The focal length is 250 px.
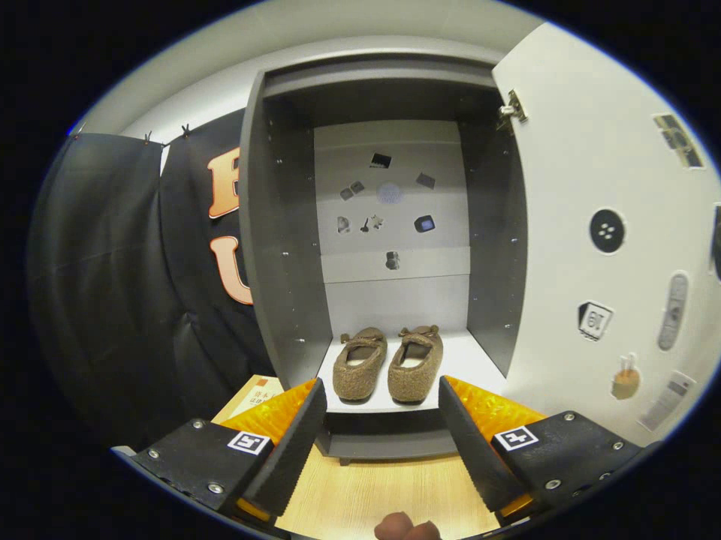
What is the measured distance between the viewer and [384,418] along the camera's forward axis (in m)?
0.454

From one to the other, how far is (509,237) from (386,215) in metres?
0.283

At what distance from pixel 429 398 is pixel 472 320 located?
0.262 m

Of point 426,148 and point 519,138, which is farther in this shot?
point 426,148

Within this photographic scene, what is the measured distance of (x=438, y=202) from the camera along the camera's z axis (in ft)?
1.699

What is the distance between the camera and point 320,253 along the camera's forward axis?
55.3 cm

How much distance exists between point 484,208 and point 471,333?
0.327m

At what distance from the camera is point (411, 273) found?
0.550 metres

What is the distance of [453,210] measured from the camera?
516mm

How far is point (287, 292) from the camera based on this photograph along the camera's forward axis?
0.355 meters

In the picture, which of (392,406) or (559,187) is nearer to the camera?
(559,187)

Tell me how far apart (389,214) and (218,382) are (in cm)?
103.0

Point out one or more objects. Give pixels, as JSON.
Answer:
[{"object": "metal hinge", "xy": [512, 109]}]

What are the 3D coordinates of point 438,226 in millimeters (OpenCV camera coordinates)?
(173, -113, 527)

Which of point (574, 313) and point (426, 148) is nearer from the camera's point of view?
point (574, 313)

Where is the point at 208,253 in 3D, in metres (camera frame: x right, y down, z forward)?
(-0.565, -0.077, 0.787)

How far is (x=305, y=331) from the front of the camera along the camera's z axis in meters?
0.404

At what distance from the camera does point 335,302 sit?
0.581 metres
